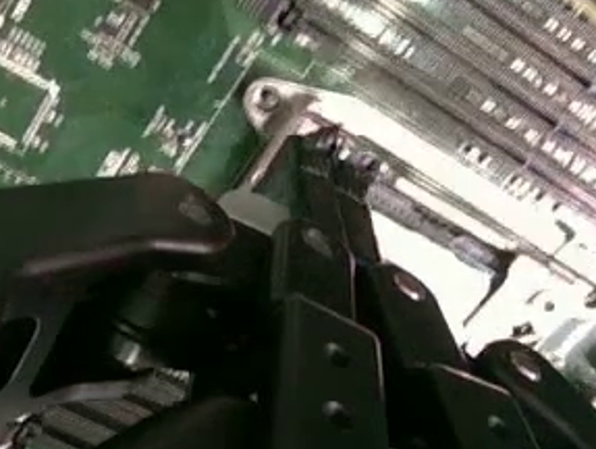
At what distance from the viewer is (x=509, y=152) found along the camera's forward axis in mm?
180

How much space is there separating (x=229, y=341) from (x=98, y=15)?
0.261 ft

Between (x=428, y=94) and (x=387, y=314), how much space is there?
0.222 feet

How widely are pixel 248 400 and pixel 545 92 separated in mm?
109

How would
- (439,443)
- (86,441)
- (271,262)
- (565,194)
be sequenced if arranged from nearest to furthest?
(439,443), (271,262), (565,194), (86,441)

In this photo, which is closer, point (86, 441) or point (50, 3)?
point (50, 3)

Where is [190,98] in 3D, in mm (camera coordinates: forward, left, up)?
(171, 23, 26)

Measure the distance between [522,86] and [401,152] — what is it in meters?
0.028

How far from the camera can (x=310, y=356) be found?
0.302 feet

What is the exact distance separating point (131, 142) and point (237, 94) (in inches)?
0.98

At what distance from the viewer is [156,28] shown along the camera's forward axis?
16.3 centimetres

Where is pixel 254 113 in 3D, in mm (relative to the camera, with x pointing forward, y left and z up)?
(171, 9, 23)

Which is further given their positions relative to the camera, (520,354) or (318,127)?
(318,127)

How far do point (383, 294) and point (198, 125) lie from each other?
67 millimetres

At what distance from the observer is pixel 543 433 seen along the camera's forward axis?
4.40 inches

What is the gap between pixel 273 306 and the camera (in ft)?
0.338

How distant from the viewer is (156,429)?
8.2 cm

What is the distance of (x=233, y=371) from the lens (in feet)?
0.355

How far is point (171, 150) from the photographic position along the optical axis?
0.175 meters

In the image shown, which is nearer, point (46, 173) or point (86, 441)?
point (46, 173)

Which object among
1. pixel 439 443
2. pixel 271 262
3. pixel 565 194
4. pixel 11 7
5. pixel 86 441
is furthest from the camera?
pixel 86 441

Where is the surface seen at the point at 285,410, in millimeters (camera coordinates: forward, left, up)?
(82, 1, -18)

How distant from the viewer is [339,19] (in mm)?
161
